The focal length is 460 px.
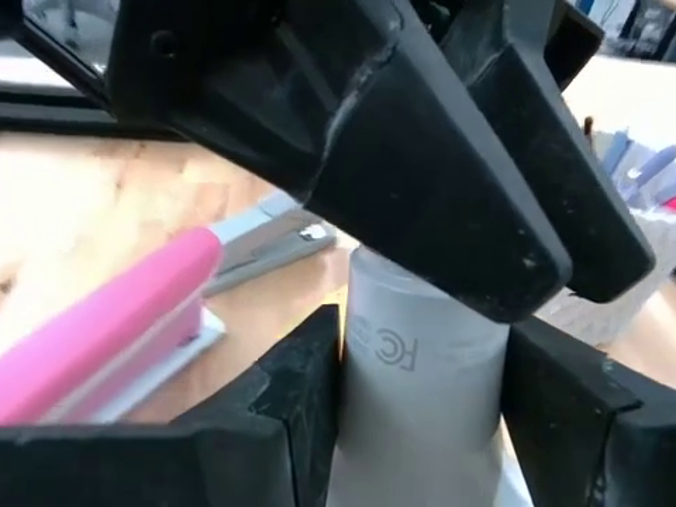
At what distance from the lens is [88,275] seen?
35.0 centimetres

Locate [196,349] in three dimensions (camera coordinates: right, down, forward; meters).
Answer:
(-0.086, 0.059, 0.291)

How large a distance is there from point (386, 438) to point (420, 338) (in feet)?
0.069

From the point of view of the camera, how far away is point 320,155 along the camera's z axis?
0.249 feet

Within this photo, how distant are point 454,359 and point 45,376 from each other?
0.667 feet

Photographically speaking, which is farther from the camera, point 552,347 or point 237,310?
point 237,310

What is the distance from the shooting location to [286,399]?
0.213 ft

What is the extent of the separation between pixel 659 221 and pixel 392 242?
0.867 feet

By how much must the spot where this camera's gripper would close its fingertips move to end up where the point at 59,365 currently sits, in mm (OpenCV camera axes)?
(-144, 32, 109)

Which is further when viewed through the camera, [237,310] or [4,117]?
[4,117]

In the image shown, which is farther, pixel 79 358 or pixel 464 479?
pixel 79 358

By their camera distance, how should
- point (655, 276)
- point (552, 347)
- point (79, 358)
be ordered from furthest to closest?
point (655, 276) → point (79, 358) → point (552, 347)

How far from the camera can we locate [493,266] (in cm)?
6.2

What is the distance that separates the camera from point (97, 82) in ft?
1.550

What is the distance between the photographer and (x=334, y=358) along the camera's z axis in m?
0.094

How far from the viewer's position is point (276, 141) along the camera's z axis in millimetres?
83

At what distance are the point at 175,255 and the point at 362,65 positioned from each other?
22.0 centimetres

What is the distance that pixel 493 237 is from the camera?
2.41 inches

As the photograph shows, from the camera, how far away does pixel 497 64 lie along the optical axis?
8.7 centimetres

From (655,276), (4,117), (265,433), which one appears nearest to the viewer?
(265,433)

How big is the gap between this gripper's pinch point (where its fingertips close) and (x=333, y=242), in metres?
0.302

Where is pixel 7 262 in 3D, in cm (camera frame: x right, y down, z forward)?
(-23.6, 0.6, 35.0)

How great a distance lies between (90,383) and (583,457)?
0.225 metres

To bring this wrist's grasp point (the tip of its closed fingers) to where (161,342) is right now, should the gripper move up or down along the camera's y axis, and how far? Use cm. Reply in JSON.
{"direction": "down", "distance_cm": 3.1}

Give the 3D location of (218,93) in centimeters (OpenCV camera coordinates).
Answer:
(-2.3, -3.1, 9.0)

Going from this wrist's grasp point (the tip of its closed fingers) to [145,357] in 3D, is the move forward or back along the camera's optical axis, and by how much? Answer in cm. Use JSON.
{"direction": "forward", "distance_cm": 14.8}

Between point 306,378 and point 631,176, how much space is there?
329mm
